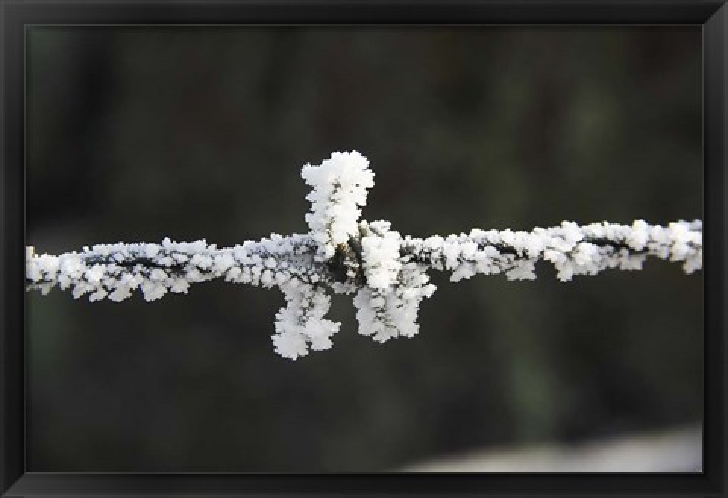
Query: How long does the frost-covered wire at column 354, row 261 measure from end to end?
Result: My estimate is 14.0cm.
